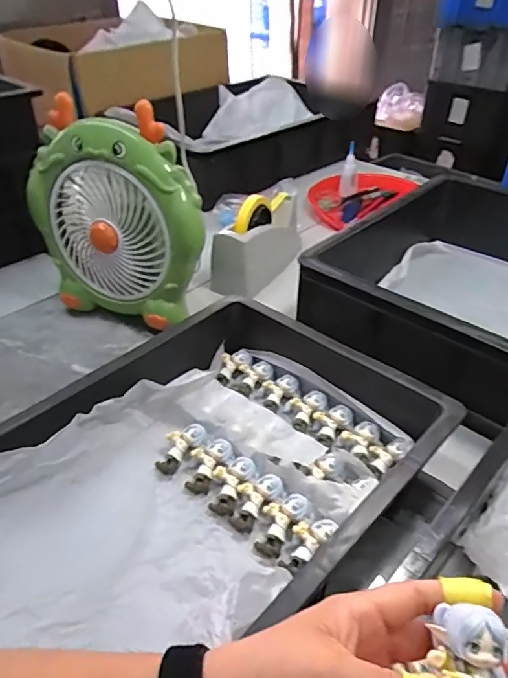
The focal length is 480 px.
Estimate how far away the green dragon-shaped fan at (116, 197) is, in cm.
68.5
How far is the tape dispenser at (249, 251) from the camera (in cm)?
82.3
